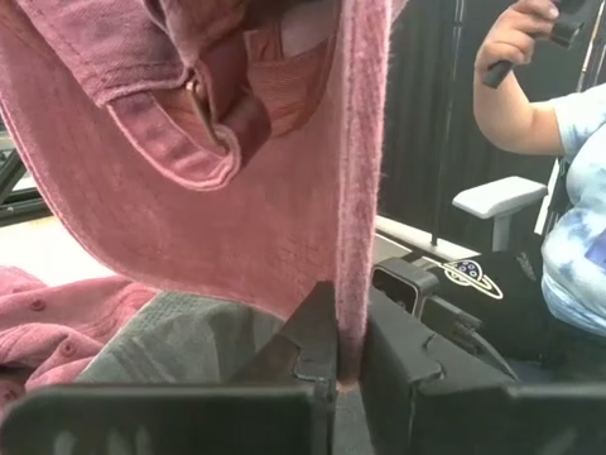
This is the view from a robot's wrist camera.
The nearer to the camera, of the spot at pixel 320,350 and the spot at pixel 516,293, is the spot at pixel 320,350.
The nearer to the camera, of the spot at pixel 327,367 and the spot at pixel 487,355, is the spot at pixel 327,367.
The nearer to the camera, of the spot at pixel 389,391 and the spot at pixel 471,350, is the spot at pixel 389,391.
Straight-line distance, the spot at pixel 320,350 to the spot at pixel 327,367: 5mm.
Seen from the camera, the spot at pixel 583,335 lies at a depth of 661mm.
